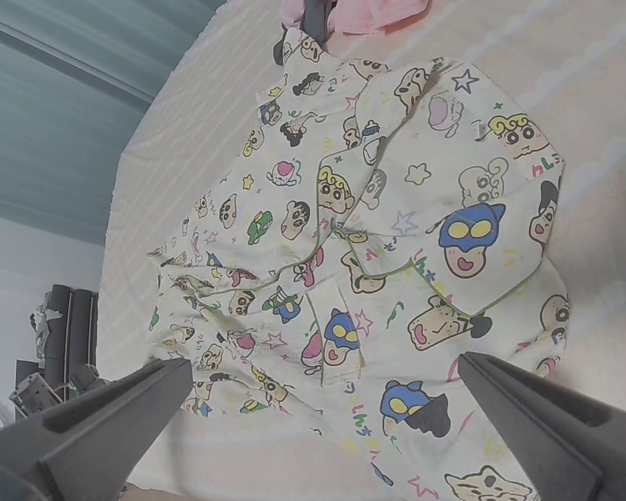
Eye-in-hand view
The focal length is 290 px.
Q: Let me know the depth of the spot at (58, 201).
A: Maybe 176.0 cm.
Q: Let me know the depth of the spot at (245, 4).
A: Maybe 68.5 cm.
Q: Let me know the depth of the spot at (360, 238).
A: Maybe 26.1 cm.
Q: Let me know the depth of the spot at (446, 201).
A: Maybe 21.8 cm.
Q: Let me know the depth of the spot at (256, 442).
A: Maybe 30.1 cm.
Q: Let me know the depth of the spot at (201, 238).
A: Maybe 46.9 cm.
